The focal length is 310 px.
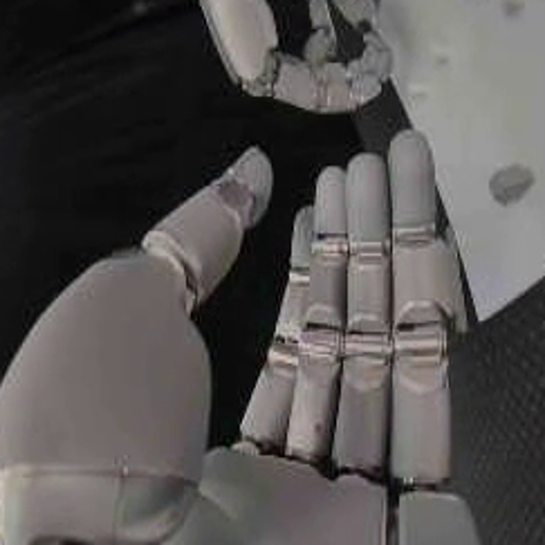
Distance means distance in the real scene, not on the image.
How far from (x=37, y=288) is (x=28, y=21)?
111.7cm

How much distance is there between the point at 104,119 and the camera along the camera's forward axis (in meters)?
0.99

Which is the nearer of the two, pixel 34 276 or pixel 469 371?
pixel 469 371

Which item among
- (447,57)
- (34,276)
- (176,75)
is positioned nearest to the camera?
(447,57)

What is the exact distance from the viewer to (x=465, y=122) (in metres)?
0.20

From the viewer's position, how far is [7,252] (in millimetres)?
767

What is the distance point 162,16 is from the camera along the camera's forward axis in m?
1.26

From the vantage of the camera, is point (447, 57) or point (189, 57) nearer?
point (447, 57)

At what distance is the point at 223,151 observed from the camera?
0.91 meters

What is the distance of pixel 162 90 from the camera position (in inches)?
40.80

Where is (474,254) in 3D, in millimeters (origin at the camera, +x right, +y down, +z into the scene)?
(161, -11, 217)

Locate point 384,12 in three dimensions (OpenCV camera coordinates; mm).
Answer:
(131, -227, 285)

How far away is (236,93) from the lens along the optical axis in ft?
3.31

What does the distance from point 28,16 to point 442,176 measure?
1.69 m

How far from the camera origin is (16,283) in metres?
0.73

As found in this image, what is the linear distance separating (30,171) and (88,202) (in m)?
0.37

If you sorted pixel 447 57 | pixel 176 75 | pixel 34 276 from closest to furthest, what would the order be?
pixel 447 57 < pixel 34 276 < pixel 176 75

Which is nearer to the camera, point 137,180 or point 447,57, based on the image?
point 447,57

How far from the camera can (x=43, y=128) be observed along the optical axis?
996 mm

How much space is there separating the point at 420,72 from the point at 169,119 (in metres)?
0.93

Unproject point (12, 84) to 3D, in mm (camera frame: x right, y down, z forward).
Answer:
(-1368, -836, 1133)

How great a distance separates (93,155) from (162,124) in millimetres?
264

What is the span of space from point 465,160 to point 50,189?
1135mm
